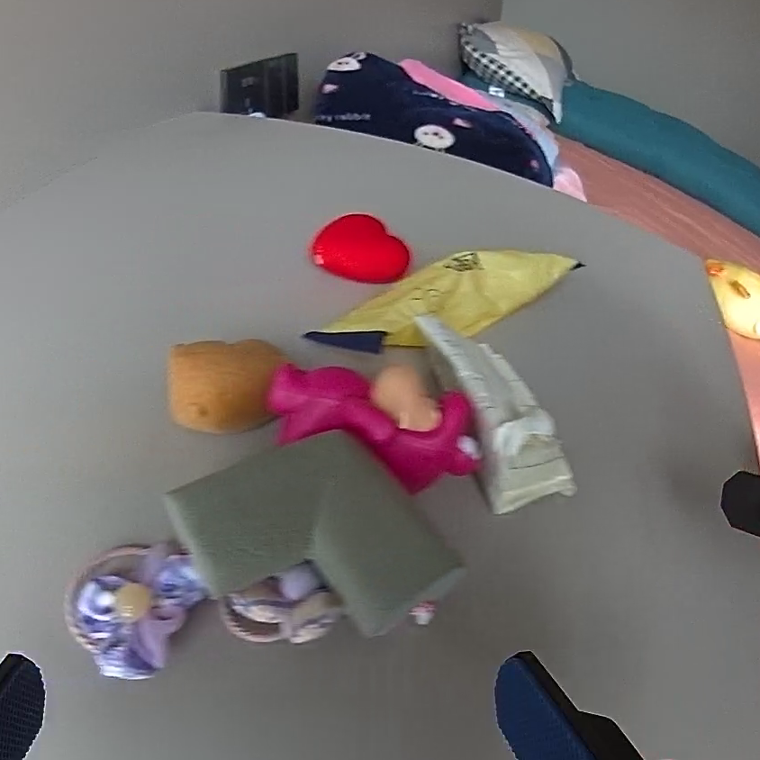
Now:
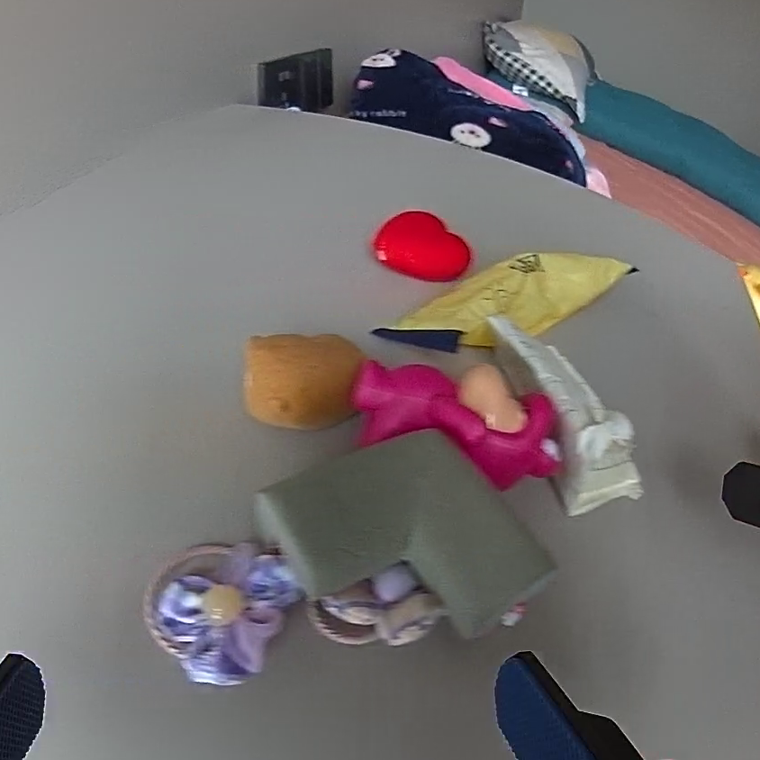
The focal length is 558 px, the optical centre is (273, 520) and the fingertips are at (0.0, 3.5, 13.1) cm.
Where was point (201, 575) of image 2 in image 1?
[118, 575]
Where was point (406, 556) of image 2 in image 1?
[309, 556]
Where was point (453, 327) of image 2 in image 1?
[378, 328]
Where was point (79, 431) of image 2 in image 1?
[15, 439]
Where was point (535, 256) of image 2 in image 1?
[473, 254]
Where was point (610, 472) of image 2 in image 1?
[537, 469]
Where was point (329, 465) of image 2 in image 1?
[235, 467]
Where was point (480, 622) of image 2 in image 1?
[382, 621]
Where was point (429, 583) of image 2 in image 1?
[331, 582]
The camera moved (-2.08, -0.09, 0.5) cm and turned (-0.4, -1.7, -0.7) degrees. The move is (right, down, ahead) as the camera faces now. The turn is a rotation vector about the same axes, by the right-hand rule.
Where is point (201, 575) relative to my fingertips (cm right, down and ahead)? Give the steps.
In image 1: (118, 575)
Lens distortion: small
With the camera's turn undone = (118, 575) rotated by (0.4, 1.7, 0.7) degrees = (135, 569)
Parallax in x = 135 - 201 = -66 px
Pixels from centre = 135 - 273 = -138 px
Depth = (focal length * move right - pixels from centre * move ahead) / parallax = (558 * (-2.08) - (-138) * 0.5) / (-66) = (-1160.64 - (-69)) / (-66) = -1091.64 / (-66) = 16.5 cm
Right of the camera = (x - centre x) * depth / focal length = (201 - 273) * 16.5 / 558 = -2.1 cm
Down from the camera = (y - centre y) * depth / focal length = (575 - 520) * 16.5 / 558 = 1.6 cm
Offset = (right, down, depth) - fingertips = (-2.1, 1.6, 16.5) - (0.0, 3.5, 13.1) = (-2.1, -1.9, 3.4) cm
Is that point where the fingertips would close? no
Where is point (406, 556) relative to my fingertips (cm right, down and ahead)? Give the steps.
In image 1: (309, 556)
Lens distortion: small
With the camera's turn undone = (309, 556) rotated by (0.4, 1.7, 0.7) degrees = (325, 553)
Parallax in x = 325 - 406 = -81 px
Pixels from centre = 325 - 273 = 52 px
Depth = (focal length * move right - pixels from centre * move ahead) / parallax = (558 * (-2.08) - 52 * 0.5) / (-81) = (-1160.64 - 26) / (-81) = -1186.64 / (-81) = 14.6 cm
Right of the camera = (x - centre x) * depth / focal length = (406 - 273) * 14.6 / 558 = 3.5 cm
Down from the camera = (y - centre y) * depth / focal length = (556 - 520) * 14.6 / 558 = 0.9 cm
Offset = (right, down, depth) - fingertips = (3.5, 0.9, 14.6) - (0.0, 3.5, 13.1) = (3.5, -2.6, 1.5) cm
Is that point where the fingertips would close? no
